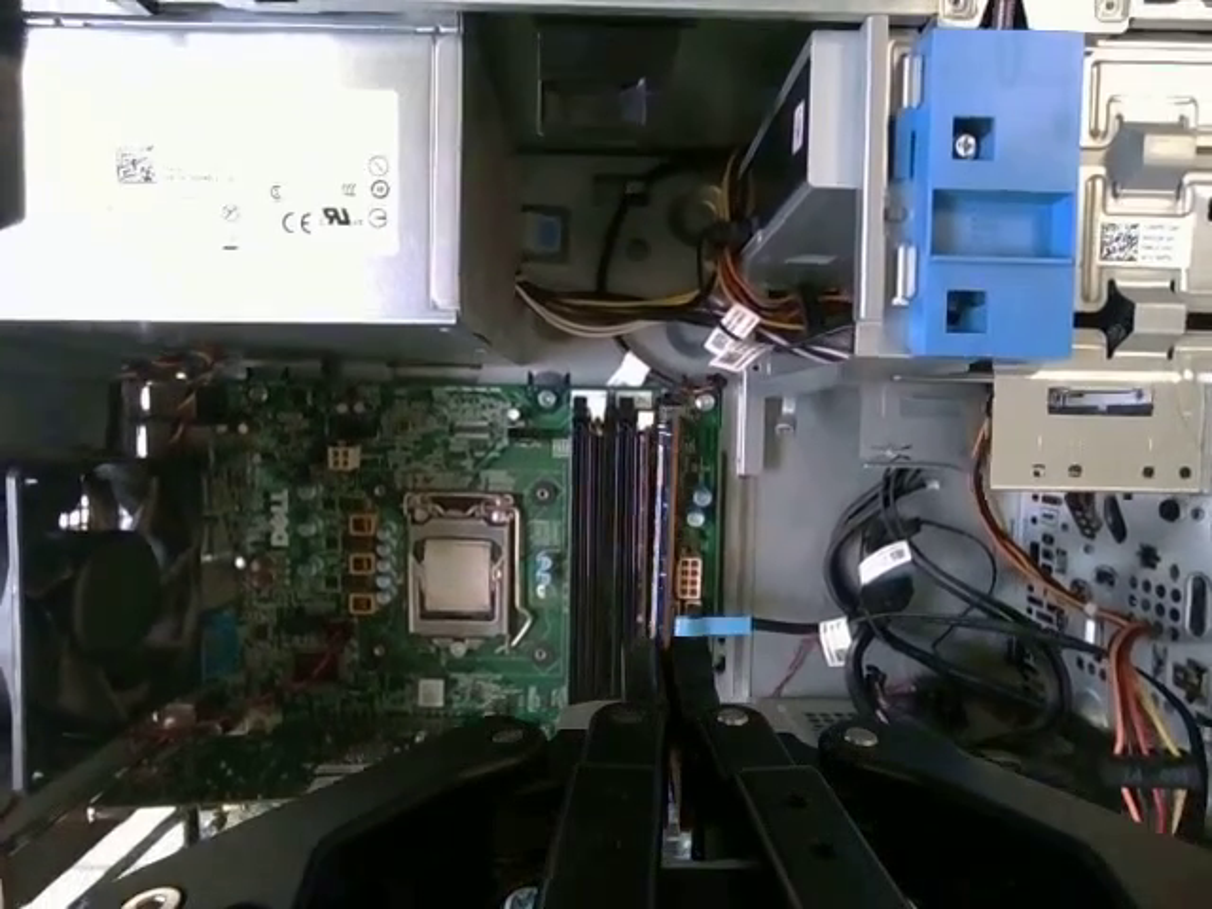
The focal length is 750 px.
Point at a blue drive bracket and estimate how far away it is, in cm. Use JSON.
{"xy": [987, 156], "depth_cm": 18.9}
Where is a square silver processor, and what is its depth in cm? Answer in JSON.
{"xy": [464, 540], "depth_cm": 34.1}
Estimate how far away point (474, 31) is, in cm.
19.9
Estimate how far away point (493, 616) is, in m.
0.34
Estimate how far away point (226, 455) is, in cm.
34.3
